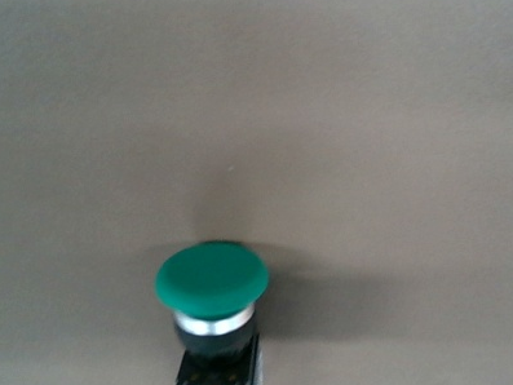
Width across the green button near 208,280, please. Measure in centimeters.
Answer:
roughly 4 centimeters
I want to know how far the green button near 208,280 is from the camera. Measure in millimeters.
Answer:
roughly 171 millimeters
